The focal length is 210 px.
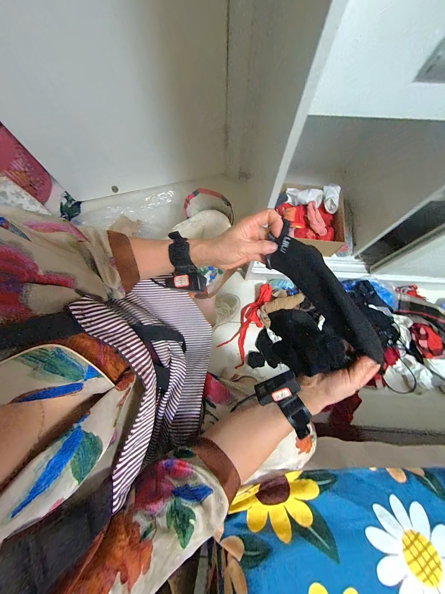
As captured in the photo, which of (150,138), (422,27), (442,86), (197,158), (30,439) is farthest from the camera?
(197,158)

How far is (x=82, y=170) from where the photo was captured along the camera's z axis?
1073 mm

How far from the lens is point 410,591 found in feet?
0.95

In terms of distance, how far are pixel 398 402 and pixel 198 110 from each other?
174.9 centimetres

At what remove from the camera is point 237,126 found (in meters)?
0.93

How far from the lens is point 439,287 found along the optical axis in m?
0.96

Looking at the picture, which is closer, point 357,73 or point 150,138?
point 357,73

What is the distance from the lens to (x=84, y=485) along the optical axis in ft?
0.67

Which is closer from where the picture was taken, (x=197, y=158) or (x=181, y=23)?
(x=181, y=23)

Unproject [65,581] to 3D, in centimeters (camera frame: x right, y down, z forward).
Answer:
(-11.8, 21.4, 15.9)

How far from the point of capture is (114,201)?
1068 mm

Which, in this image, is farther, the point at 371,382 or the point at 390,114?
the point at 371,382

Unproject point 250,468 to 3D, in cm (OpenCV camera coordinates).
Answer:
(4.3, 26.8, 33.0)

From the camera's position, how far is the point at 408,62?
326mm

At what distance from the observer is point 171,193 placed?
1043mm

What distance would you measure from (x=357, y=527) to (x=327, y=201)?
3.081 feet

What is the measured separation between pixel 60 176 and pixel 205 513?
1.42m

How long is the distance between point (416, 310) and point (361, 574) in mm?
919

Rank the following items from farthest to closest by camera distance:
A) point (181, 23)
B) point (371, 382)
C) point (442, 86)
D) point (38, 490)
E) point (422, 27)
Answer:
1. point (371, 382)
2. point (181, 23)
3. point (442, 86)
4. point (422, 27)
5. point (38, 490)

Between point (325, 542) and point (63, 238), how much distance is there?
0.58 meters

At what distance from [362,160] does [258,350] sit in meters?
0.94

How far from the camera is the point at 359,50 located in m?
0.31

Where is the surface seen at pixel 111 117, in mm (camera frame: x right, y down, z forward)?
(-490, -789, 930)
